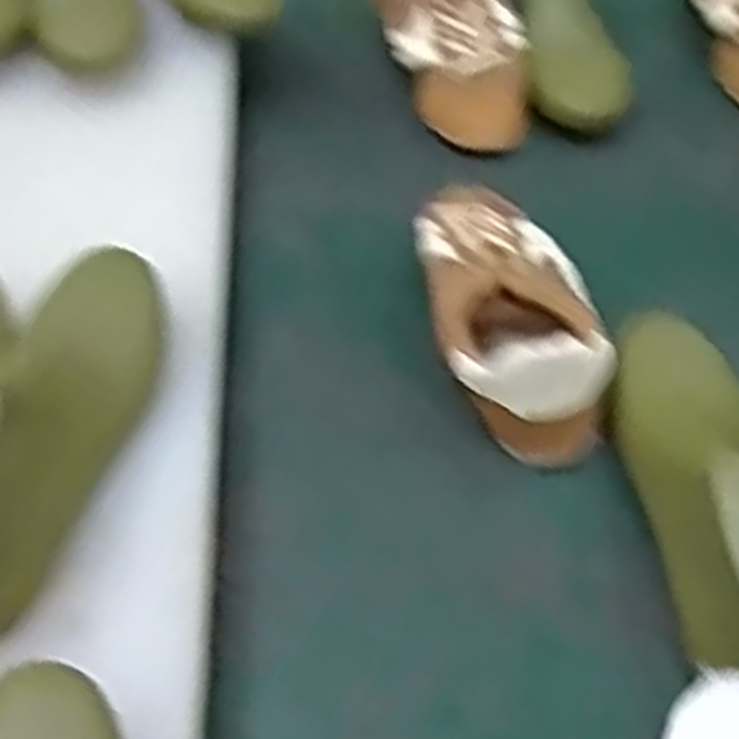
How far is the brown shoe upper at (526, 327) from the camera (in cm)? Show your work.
Edge pixels: (451, 185), (578, 462)
Physical span ≈ 19.4 cm
Span in pixels = √((578 − 451)² + (462 − 185)²) = 305 px
Focal length ≈ 1170 px
Distance = focal length × physical span / span in pixels = 1170 × 19.4 / 305 = 74.4 cm
